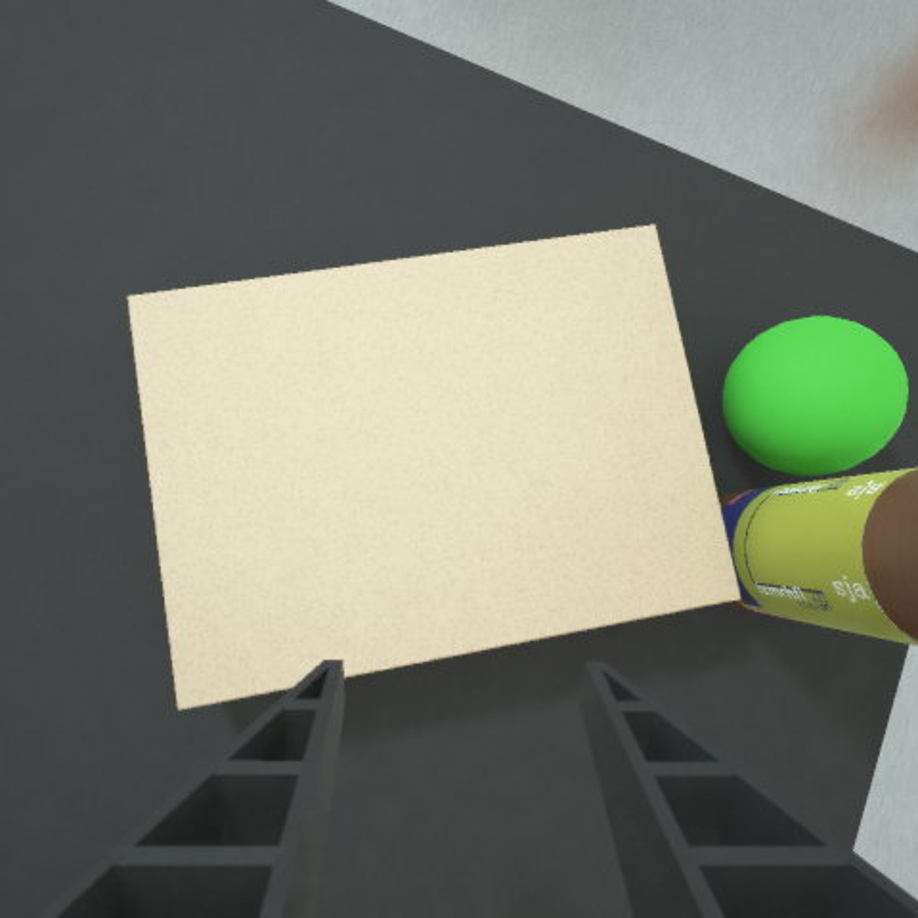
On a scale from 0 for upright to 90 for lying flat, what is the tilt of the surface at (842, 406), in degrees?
65°
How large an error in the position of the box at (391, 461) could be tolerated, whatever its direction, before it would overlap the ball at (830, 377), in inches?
0.8 inches
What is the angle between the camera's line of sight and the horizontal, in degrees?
81°
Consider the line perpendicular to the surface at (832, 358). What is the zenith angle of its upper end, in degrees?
24°
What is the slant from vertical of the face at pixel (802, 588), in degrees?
0°
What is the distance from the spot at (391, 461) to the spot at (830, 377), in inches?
6.6 inches
